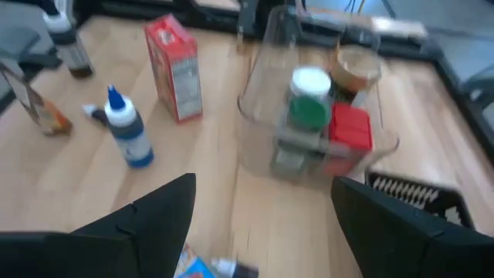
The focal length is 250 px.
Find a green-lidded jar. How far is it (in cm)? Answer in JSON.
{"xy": [308, 112], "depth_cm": 25.5}
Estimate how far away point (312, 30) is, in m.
0.53
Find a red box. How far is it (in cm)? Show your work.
Pixel: (351, 127)
Opposite edges: (329, 138), (372, 142)
Apparent size = √((372 − 329)² + (142 − 138)²) = 43 px
True size ≈ 4.9 cm
Distance from the camera = focal length × true size / apparent size = 250 × 4.9 / 43 = 28.5 cm
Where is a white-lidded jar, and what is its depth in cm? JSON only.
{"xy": [310, 81], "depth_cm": 28.2}
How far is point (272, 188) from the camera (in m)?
0.32
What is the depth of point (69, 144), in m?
0.33
